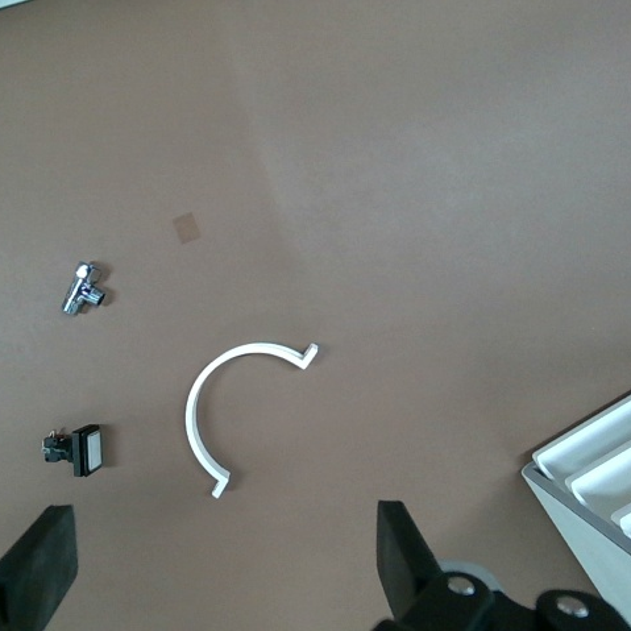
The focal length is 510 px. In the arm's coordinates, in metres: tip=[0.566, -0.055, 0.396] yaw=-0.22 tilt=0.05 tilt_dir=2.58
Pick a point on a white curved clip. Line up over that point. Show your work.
White curved clip: at (285, 353)
Going straight down, the gripper lands at: (268, 352)
Error right in the image ≈ 0.018 m
Error up in the image ≈ -0.001 m
Image right, in the arm's axes = (cos(yaw), sin(yaw)) = (cos(-0.22), sin(-0.22)) = (0.976, -0.218)
Image up, in the arm's axes = (-sin(yaw), cos(yaw)) = (0.218, 0.976)
Move = error right × image right + error up × image up = 0.018 × (0.976, -0.218) + (-0.001) × (0.218, 0.976) = (0.017, -0.005) m
New position = tip + move = (0.566, -0.055) + (0.017, -0.005) = (0.583, -0.060) m
Distance to move = √(0.017² + (-0.005)²) = 0.018 m
Lined up before moving (within 0.02 m)? 0.018 < 0.02, so yes
